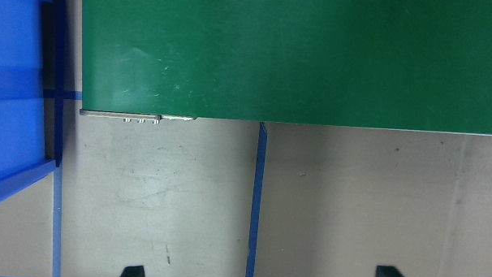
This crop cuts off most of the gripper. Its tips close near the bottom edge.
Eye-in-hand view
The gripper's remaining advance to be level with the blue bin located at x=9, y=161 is 207mm.
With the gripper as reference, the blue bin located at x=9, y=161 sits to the left.
